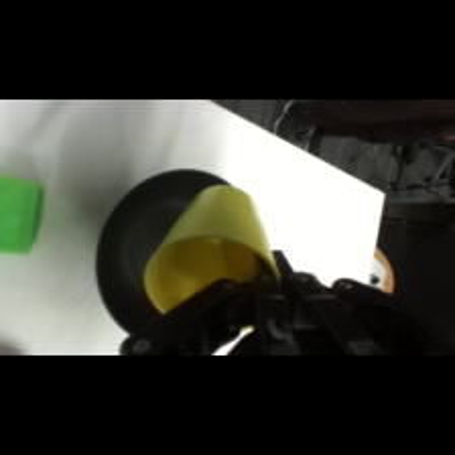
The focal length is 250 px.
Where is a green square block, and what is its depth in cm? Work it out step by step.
Location: (21, 202)
Edges: (21, 179), (21, 252)
Size in the image = 252 − 179 = 73 px
Real size ≈ 5.3 cm
Distance = focal length × real size ÷ size in the image = 250 × 5.3 ÷ 73 = 18.2 cm
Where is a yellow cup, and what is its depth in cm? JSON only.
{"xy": [222, 234], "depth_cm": 12.0}
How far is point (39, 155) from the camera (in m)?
0.218
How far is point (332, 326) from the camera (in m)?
0.081
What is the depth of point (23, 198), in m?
0.177
